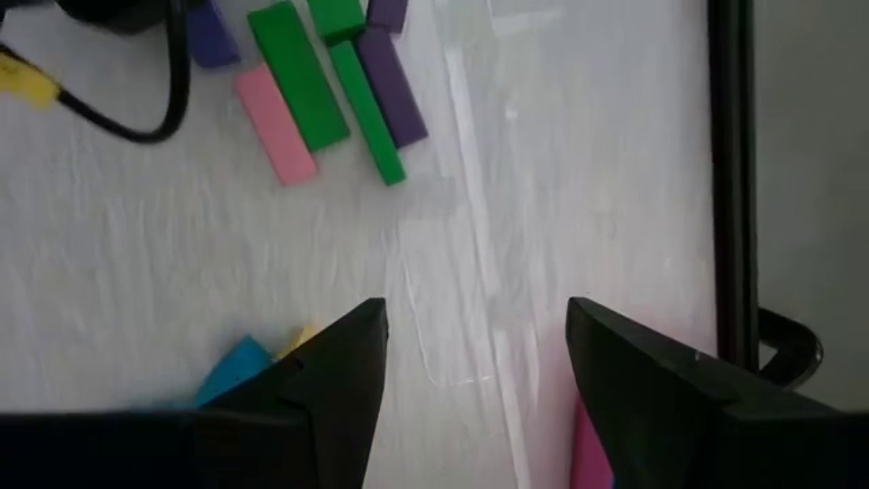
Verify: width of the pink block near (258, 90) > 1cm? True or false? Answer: true
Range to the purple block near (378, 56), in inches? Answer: 11.1in
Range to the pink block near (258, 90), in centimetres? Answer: 27.8cm
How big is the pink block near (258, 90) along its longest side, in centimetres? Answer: 7.4cm
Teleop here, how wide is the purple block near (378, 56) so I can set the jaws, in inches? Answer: 0.9in
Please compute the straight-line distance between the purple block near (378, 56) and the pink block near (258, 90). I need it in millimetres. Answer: 79mm
